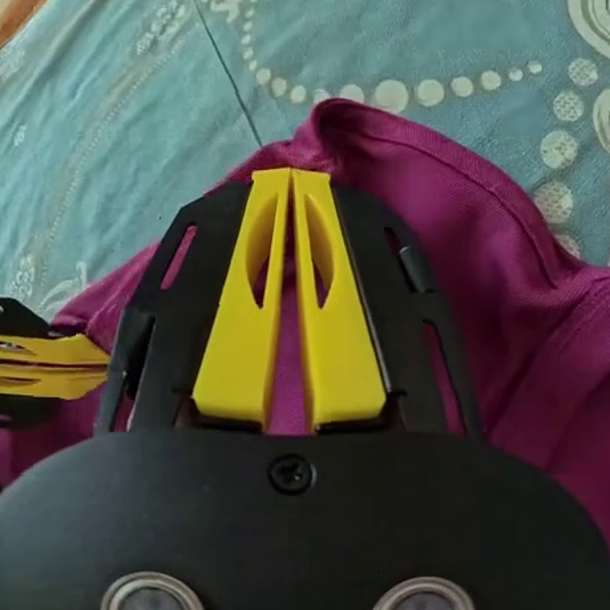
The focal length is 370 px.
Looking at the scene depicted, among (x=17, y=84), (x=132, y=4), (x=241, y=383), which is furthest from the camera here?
(x=17, y=84)

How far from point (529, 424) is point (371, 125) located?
154 millimetres

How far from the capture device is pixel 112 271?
0.844 ft

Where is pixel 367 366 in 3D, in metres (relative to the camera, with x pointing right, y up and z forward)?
(0.012, -0.012, 0.073)

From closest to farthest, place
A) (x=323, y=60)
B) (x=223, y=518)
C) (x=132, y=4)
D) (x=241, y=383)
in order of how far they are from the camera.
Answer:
(x=223, y=518) → (x=241, y=383) → (x=323, y=60) → (x=132, y=4)

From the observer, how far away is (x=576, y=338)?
128mm

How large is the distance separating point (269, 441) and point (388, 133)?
0.148 m

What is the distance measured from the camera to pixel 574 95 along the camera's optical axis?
0.442 ft

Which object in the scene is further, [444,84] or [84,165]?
[84,165]

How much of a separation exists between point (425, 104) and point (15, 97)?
0.499 m

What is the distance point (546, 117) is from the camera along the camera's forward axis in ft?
0.467

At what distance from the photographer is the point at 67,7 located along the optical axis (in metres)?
0.310

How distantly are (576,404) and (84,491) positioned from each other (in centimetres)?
16.4

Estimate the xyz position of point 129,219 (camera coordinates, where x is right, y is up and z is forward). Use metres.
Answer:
(-0.128, 0.056, 0.250)

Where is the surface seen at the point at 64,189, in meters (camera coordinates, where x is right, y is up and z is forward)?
(-0.219, 0.091, 0.286)

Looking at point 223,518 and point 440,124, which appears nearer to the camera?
point 223,518

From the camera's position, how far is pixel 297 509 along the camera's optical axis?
0.052 metres

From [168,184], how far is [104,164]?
81 mm

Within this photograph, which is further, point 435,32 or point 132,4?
point 132,4

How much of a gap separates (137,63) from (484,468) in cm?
34.7

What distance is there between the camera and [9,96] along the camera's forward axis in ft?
1.150

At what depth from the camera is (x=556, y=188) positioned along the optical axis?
145mm

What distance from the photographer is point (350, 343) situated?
76mm
